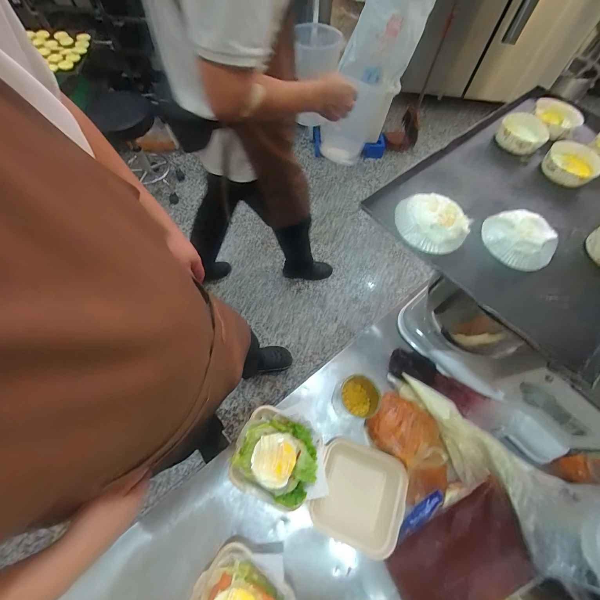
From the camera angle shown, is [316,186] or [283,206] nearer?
[283,206]

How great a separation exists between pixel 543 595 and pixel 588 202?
69.2 cm

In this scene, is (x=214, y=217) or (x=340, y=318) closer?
(x=214, y=217)

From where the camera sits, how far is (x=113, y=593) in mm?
499

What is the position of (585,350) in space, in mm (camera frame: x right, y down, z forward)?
(390, 69, 396)

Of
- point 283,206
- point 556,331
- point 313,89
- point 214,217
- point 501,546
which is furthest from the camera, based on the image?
point 214,217

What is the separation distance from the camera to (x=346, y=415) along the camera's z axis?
0.591 meters

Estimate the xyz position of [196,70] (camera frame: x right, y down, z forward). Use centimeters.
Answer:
(-20.8, -46.2, 58.3)

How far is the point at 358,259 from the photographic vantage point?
1.757 m

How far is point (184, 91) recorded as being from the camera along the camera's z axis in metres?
0.671

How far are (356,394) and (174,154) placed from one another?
210.8 centimetres

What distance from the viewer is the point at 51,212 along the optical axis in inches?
7.74

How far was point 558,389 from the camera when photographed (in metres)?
0.475

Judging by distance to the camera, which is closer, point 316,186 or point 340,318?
point 340,318

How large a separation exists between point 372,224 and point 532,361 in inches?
55.70

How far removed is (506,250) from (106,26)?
261.6cm

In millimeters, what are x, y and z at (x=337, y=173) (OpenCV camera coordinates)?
(256, -875, 2005)

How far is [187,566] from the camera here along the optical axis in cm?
53.0

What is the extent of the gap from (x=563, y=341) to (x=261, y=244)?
5.090ft

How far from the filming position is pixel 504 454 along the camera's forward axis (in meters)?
0.506

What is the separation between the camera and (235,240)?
69.79 inches

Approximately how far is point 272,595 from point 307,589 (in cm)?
7.2

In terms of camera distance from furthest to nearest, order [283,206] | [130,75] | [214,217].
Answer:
[130,75], [214,217], [283,206]
